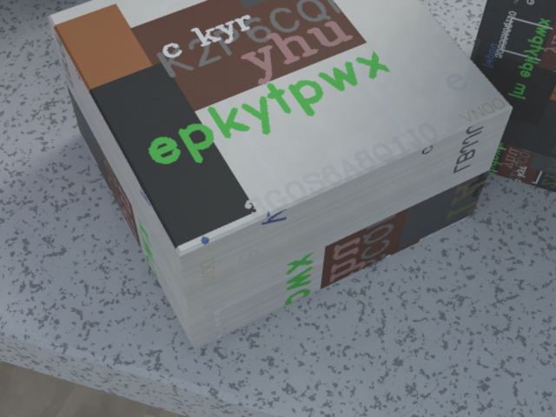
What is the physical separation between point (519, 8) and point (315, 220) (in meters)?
0.086

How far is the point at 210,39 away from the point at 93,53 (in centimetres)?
3.6

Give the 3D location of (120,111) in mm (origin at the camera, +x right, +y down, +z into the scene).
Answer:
(-46, -28, 257)

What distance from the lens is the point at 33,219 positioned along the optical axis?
0.309 meters

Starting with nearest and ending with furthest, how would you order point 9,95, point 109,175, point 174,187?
point 174,187 → point 109,175 → point 9,95

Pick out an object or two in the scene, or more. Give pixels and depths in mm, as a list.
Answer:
- box (275, 140): 252 mm

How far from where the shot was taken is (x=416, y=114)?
0.847 ft

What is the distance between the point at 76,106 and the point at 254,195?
3.82 inches

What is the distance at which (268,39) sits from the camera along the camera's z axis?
274mm

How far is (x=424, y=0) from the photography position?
14.63 inches

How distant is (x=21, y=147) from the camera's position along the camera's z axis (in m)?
0.327

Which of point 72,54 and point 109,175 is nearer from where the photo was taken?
point 72,54

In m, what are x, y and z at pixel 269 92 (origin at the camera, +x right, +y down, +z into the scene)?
(-0.002, -0.035, 0.262)

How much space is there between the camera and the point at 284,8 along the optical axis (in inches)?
11.07

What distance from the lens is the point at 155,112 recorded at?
0.257 m

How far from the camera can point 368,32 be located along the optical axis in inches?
10.86

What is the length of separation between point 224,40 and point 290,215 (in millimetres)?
64

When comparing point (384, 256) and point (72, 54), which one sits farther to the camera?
point (384, 256)
